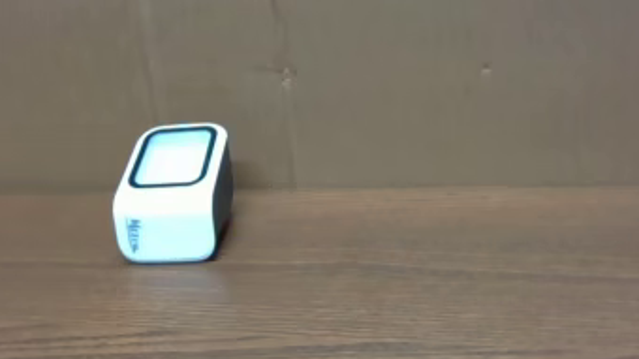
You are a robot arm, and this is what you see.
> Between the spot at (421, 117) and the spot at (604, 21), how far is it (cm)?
17.6 cm.
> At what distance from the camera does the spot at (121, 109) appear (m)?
0.673 m.
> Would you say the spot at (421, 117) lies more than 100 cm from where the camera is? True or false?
False.
